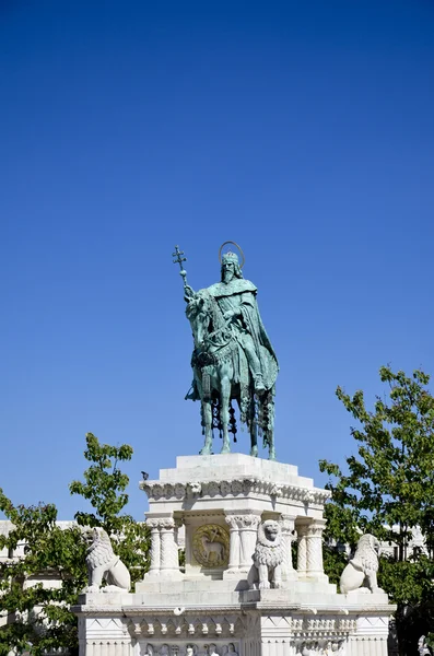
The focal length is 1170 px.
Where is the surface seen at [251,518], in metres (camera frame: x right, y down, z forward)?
(0.75, 4.08, 25.09)

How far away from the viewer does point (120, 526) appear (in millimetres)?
36688

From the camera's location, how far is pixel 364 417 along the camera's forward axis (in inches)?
1539

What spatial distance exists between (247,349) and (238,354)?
0.28 m

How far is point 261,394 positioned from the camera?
27.3 m

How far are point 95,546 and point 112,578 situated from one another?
82 centimetres

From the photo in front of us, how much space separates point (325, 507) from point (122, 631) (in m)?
13.2

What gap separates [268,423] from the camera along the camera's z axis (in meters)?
27.5

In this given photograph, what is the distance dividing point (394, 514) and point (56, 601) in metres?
11.4

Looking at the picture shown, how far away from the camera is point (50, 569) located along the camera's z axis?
135 feet

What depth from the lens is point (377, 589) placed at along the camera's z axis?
2806 centimetres

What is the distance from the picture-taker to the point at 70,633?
36.4m

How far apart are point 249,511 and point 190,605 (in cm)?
233

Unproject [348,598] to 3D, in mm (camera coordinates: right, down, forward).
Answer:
(3056, 6302, 27297)

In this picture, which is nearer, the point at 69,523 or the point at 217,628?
the point at 217,628

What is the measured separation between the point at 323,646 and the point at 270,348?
7.01m

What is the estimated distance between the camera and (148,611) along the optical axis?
25.2 metres

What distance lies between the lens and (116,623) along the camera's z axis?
25.7 m

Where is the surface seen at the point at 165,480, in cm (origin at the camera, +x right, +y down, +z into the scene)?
(-114, 340, 2611)

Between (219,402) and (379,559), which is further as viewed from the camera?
(379,559)

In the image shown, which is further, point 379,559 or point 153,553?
point 379,559
